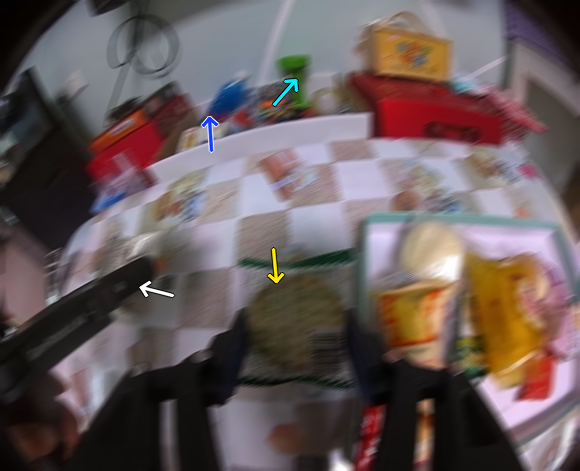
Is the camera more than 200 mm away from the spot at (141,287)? no
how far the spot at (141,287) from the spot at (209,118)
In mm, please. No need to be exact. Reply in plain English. approx 478 mm
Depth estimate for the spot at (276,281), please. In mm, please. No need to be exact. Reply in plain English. The spot at (276,281) sits about 118 mm away.
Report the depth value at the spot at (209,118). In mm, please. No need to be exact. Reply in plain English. Estimated at 432 mm.
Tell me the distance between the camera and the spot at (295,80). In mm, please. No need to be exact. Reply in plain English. 427 mm.
